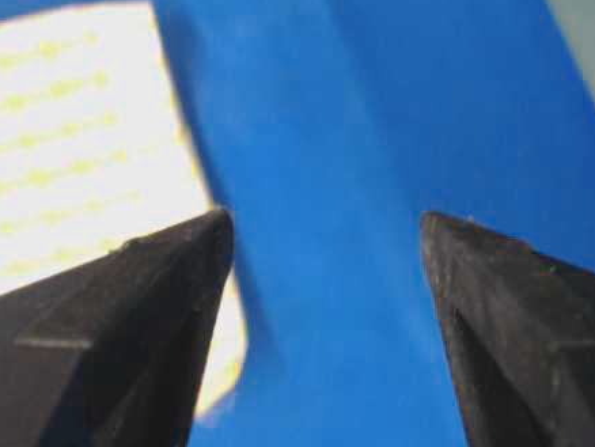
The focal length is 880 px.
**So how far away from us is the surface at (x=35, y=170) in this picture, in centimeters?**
28.8 cm

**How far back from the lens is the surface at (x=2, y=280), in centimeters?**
27.9 cm

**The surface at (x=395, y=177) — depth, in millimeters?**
302 mm

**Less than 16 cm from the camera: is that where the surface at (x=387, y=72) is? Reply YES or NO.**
NO

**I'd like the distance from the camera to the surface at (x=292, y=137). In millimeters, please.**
303 mm

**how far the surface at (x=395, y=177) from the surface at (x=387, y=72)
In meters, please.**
0.039 m

